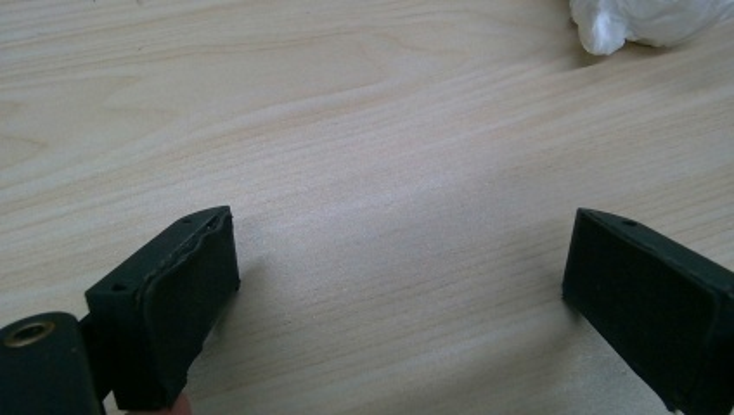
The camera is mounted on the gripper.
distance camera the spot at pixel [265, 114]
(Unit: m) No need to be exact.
Its depth is about 0.13 m.
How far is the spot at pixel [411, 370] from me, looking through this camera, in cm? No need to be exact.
Maybe 9 cm.
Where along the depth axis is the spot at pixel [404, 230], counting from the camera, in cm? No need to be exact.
Estimated at 11 cm.
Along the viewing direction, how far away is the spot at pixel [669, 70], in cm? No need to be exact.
Close to 14 cm.
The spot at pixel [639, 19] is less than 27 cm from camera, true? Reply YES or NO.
YES
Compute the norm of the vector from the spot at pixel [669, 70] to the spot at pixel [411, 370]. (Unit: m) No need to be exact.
Roughly 0.14 m in a straight line.
